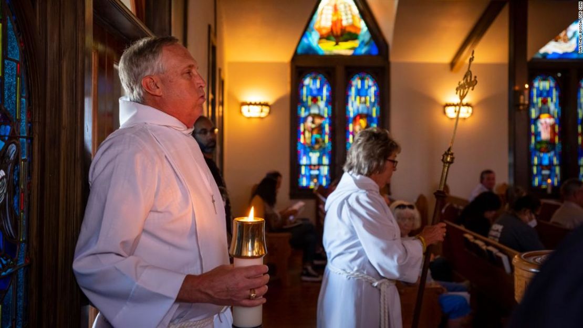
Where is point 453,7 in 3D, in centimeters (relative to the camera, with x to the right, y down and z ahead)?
(231, -225, 727)

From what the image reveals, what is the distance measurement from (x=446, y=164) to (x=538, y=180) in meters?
7.45

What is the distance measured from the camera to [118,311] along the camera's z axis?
117 cm

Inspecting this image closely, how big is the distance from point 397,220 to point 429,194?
4.80 meters

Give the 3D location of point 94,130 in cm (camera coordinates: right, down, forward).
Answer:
(-81, -14, 208)

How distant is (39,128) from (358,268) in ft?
4.94

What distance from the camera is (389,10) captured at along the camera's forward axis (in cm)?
763

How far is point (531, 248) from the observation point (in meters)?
3.78

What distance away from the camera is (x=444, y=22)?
7551 millimetres

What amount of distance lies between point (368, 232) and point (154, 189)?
1.21m

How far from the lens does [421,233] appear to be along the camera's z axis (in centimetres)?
242

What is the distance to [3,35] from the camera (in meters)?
1.16

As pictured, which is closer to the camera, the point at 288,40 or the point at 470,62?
the point at 470,62

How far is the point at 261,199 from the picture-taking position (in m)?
5.69

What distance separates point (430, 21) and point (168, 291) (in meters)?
7.18

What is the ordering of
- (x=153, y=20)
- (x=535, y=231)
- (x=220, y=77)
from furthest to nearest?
(x=220, y=77)
(x=535, y=231)
(x=153, y=20)

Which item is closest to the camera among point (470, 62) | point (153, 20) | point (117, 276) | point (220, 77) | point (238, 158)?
point (117, 276)

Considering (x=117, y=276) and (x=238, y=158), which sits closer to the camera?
(x=117, y=276)

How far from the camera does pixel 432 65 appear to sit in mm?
8398

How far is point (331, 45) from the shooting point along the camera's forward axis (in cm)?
853

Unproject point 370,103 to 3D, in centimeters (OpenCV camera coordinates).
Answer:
(134, -104, 863)

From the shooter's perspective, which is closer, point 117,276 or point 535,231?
point 117,276

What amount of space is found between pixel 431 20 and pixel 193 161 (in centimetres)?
685
